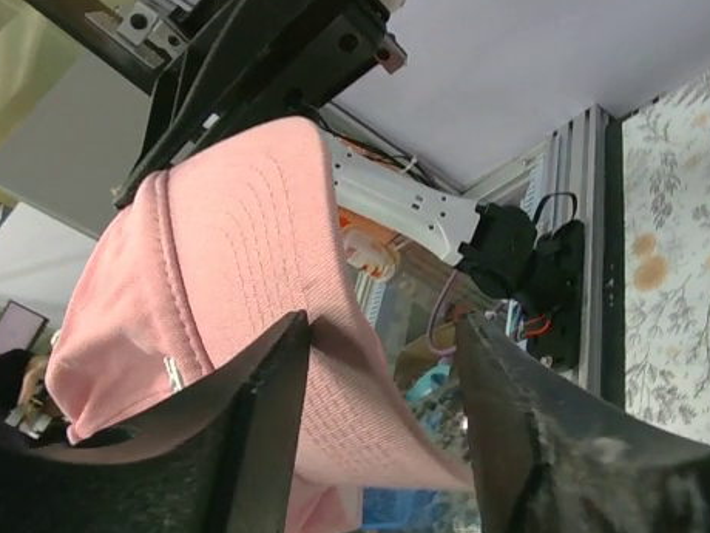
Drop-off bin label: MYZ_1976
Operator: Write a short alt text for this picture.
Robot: A pink hat close to a robot's gripper, with another robot arm in the background.
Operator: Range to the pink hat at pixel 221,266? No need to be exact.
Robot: Somewhere near 18 centimeters.
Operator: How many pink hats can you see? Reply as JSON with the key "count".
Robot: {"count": 1}
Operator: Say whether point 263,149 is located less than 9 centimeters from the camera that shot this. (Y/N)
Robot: N
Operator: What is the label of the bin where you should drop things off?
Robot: MYZ_1976
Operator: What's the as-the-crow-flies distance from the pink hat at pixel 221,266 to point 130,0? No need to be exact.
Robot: Close to 87 centimeters.
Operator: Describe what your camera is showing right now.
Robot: A pink fabric hat with a stitched brim is right by the dark gripper fingers, with a white and black robot arm, metal framing and a floral-patterned surface behind it.
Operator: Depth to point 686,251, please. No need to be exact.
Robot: I'd estimate 58 centimeters.
